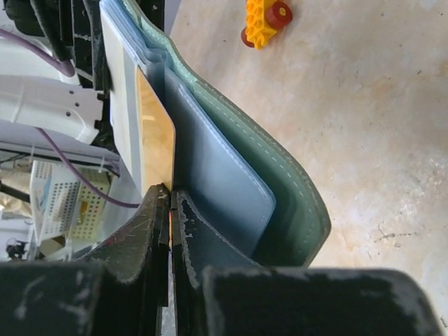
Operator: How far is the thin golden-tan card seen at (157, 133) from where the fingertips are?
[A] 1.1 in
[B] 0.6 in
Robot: A
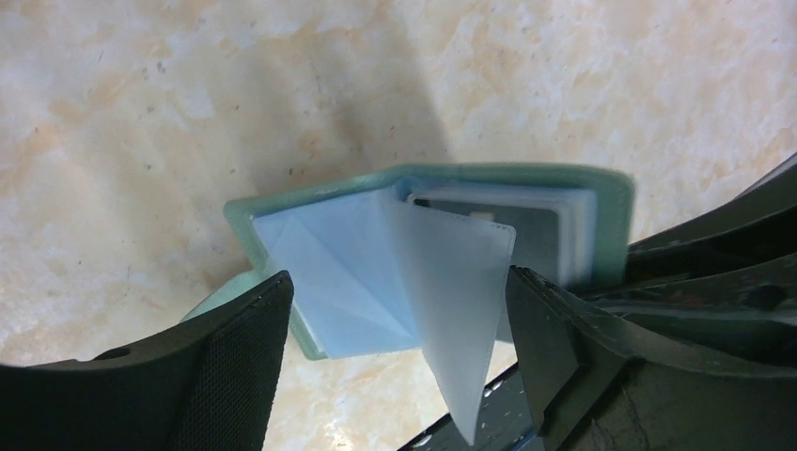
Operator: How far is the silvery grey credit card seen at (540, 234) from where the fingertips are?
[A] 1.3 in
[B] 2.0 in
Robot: B
